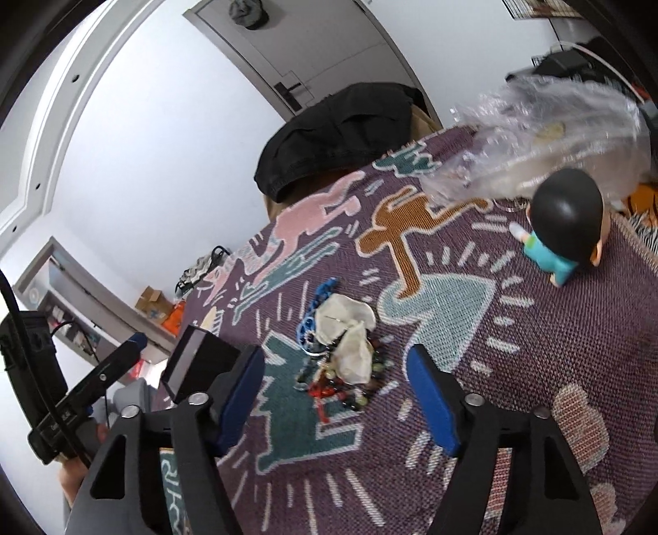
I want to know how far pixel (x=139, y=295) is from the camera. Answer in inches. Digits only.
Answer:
87.6
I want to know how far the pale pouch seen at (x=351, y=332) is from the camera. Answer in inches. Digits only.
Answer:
8.6
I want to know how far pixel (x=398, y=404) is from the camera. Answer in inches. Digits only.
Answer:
6.9
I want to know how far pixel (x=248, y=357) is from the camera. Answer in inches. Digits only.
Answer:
4.0
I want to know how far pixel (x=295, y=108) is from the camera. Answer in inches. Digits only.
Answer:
51.3
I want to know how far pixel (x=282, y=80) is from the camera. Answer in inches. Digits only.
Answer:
45.8
